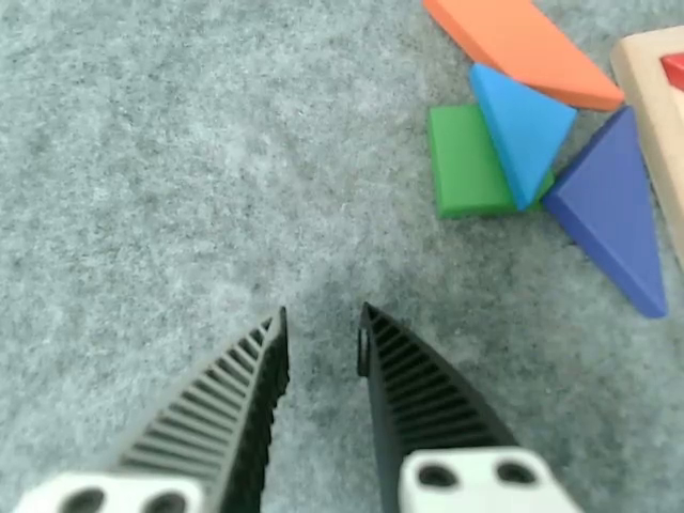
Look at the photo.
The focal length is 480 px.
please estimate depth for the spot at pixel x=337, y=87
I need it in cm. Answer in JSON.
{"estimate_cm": 16.2}
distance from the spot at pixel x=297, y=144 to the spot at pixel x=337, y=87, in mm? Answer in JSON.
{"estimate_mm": 24}
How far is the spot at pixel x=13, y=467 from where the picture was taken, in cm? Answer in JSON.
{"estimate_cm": 14.2}
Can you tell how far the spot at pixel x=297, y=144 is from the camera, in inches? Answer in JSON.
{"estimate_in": 6.2}
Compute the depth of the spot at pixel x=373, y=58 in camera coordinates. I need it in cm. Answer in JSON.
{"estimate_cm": 16.4}
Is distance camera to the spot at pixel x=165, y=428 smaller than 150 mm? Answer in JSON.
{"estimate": true}
